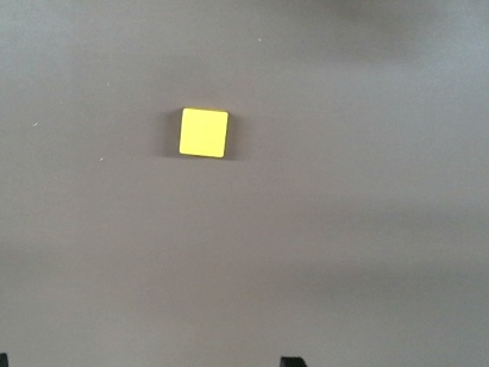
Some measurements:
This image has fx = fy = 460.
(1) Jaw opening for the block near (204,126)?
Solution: Roughly 50 mm
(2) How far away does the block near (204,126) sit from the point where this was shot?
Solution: Roughly 512 mm
